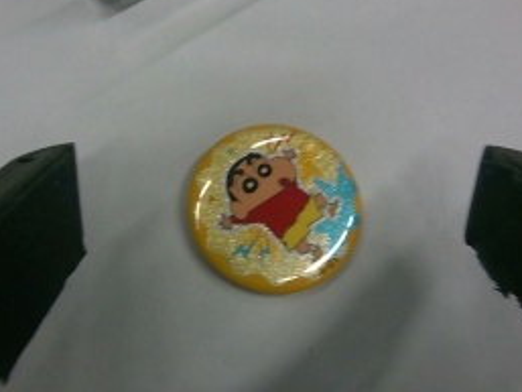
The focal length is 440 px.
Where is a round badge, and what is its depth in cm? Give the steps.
Pixel: (273, 193)
Edges: (189, 210), (360, 210)
Size in pixels = 360 - 189 = 171 px
Actual size ~ 4.5 cm
Depth = focal length * actual size / size in pixels = 440 * 4.5 / 171 = 11.6 cm
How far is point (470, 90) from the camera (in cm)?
13.9
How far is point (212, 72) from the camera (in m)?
0.139
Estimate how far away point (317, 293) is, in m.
0.111
